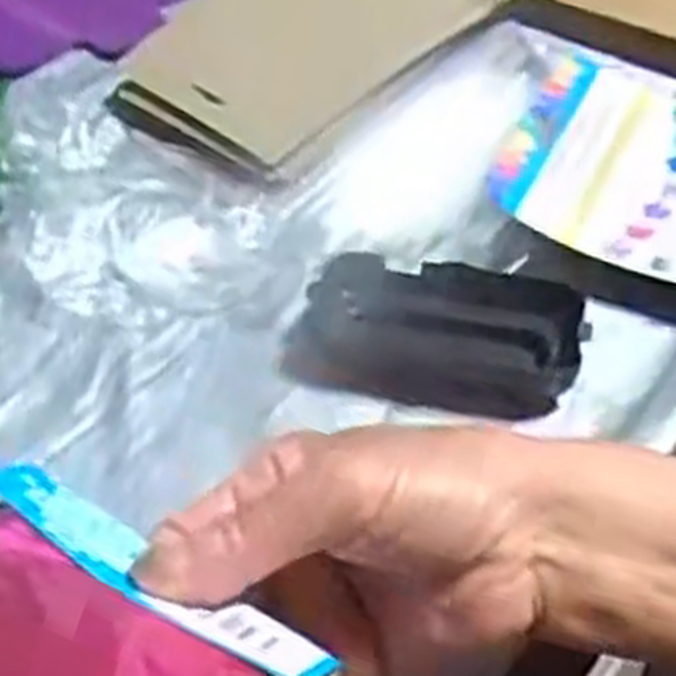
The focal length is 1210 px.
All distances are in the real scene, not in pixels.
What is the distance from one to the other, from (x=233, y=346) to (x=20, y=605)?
21.7cm

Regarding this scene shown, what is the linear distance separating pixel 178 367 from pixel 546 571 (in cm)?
20.9

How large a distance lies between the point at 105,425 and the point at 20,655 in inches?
7.88

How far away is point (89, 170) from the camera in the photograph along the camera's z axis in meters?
0.54

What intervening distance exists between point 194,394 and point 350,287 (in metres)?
0.08

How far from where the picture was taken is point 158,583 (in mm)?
344

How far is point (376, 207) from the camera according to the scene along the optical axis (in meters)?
0.55

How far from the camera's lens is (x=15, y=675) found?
0.943ft

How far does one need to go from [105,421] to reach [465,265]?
6.35 inches

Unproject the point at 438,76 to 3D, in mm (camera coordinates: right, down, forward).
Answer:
(50, -131, 607)

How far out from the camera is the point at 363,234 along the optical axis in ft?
1.77

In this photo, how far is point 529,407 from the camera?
0.48m

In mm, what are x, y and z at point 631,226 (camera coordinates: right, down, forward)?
(126, -48, 527)

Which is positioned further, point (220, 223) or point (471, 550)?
point (220, 223)

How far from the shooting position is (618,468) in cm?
36.6

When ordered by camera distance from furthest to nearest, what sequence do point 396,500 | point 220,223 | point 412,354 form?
point 220,223 > point 412,354 > point 396,500

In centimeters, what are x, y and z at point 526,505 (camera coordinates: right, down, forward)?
(5.4, 4.8, 35.4)

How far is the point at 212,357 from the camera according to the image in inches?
20.20

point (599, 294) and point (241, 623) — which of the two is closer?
point (241, 623)

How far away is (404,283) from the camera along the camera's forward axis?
50.7 cm

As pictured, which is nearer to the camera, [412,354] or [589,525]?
[589,525]

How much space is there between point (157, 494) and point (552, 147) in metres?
0.23

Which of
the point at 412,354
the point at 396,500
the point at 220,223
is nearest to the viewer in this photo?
the point at 396,500
